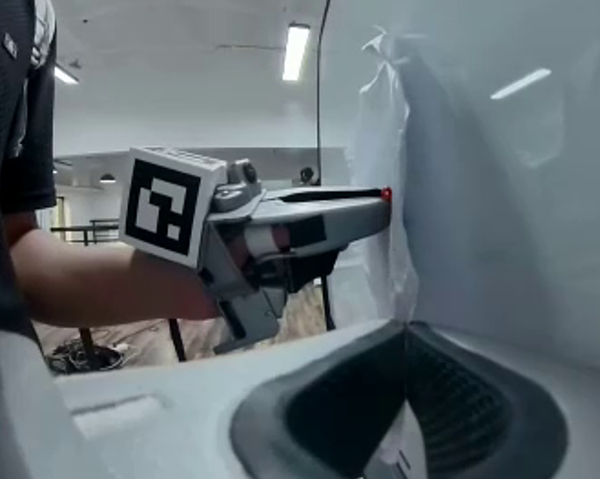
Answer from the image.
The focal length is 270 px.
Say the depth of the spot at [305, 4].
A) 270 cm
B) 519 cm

A)

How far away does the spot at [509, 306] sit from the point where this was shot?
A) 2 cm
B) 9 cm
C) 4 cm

B)

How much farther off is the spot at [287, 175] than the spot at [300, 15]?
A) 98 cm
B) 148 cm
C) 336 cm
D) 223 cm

D)

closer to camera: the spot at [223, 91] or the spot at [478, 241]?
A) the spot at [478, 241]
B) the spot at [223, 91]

A)

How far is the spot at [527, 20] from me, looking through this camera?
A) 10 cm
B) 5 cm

B)

